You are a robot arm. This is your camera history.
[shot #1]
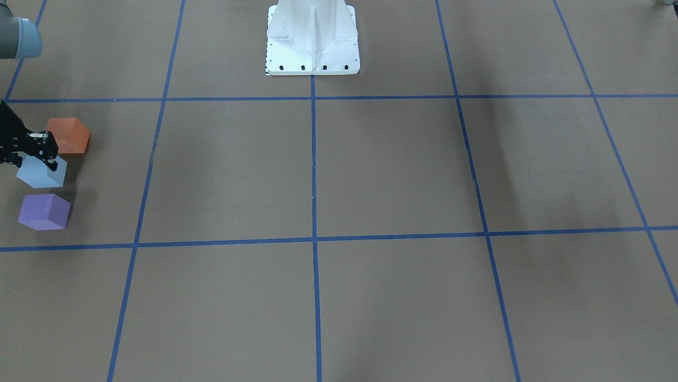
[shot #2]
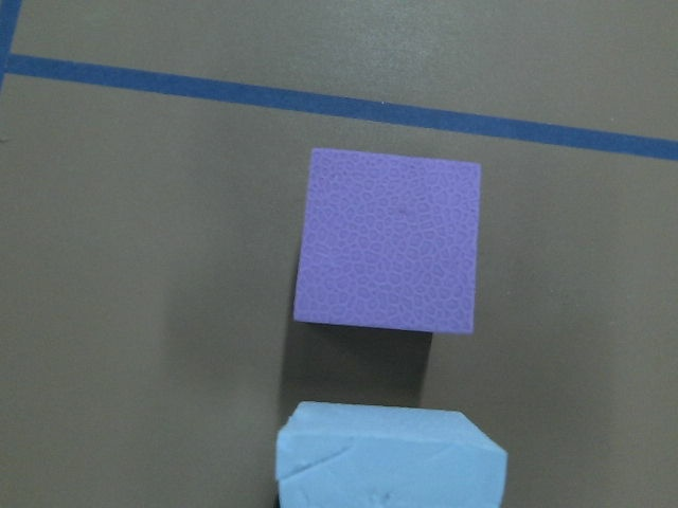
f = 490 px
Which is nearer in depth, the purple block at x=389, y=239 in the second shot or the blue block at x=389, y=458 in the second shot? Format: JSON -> {"value": "blue block"}
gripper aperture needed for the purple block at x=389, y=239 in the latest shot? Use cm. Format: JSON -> {"value_cm": 6}
